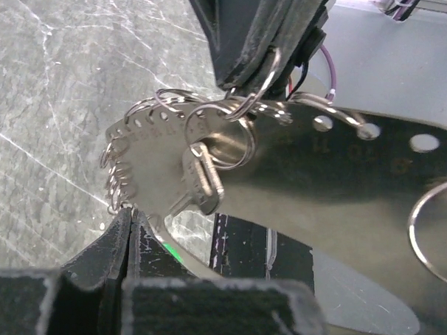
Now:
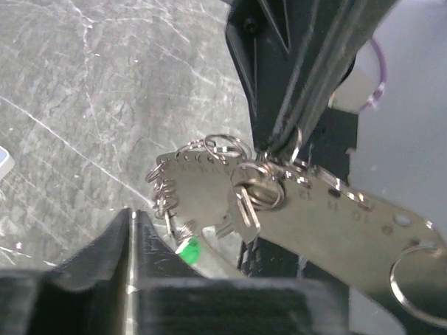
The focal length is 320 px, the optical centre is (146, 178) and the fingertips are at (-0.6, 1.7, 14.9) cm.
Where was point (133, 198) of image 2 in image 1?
[101, 208]
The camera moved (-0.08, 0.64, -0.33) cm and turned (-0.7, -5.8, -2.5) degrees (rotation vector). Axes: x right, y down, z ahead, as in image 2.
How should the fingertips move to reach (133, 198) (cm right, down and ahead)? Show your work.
Match in image 1: (101, 208)
Lens distortion: small
With the camera's turn undone = (101, 208) rotated by (0.7, 5.8, 2.5) degrees = (133, 203)
Parallax in y = 203 - 198 = 5 px, too small to triangulate
Depth by eye ≈ 40.6 cm
Right of the camera = (x - centre x) · depth / focal length = (133 - 146) · 40.6 / 320 = -1.6 cm
Down from the camera = (y - centre y) · depth / focal length = (198 - 178) · 40.6 / 320 = 2.5 cm
From the fingertips = (right, down, depth) - fingertips = (-1.6, 2.5, 40.6) - (-0.6, 1.7, 14.9) = (-1.0, 0.8, 25.7) cm
Between the fingers? no
